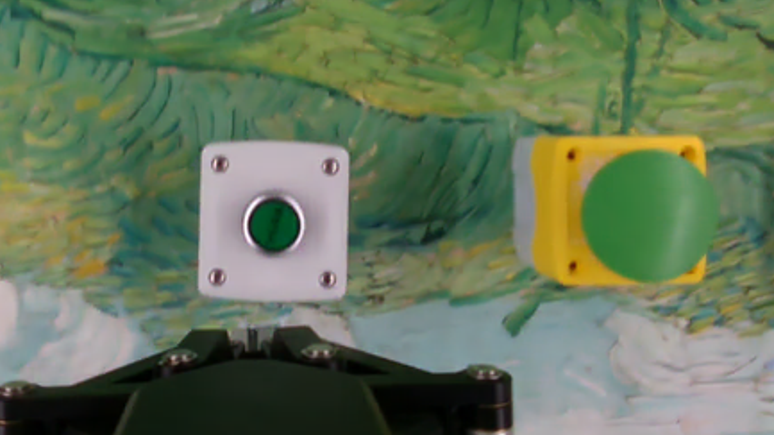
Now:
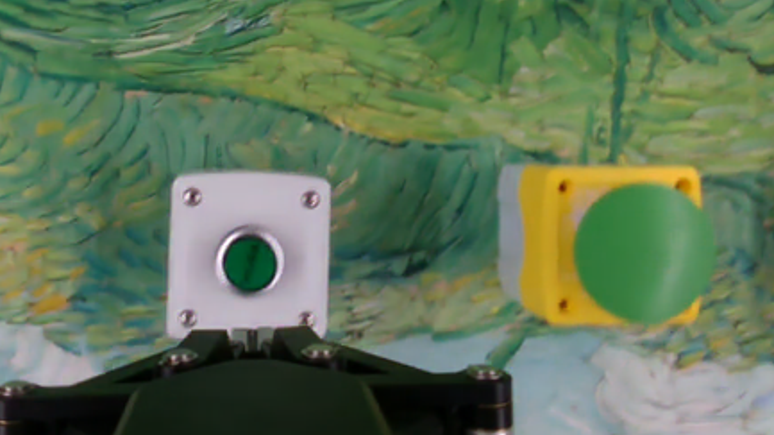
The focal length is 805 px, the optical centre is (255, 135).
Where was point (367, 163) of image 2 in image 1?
[386, 136]
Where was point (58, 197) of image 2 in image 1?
[95, 169]
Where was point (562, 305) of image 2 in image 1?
[571, 266]
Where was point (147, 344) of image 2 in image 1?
[179, 307]
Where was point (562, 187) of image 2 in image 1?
[570, 155]
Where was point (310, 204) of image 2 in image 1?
[330, 171]
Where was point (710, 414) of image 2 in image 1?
[720, 377]
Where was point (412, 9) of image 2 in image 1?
out of view
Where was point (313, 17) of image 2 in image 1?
out of view
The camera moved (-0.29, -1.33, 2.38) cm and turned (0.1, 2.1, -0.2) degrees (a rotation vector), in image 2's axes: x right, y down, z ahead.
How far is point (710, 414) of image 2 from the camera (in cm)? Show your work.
Match in image 1: (720, 377)
Lens distortion: small
With the camera's turn undone = (720, 377) rotated by (-0.1, -2.1, 0.2) degrees = (681, 375)
Parallax in y = 375 - 414 = -39 px
Pixels from centre = 375 - 135 = 240 px
Depth = (focal length * move down - pixels from centre * move ahead) / parallax = (805 * (-1.33) - 240 * 2.38) / (-39) = (-1070.65 - 571.2) / (-39) = -1641.85 / (-39) = 42.1 cm
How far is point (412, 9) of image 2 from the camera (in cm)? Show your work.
Match in image 1: out of view, so can't triangulate
Estimated depth ≈ 41.5 cm
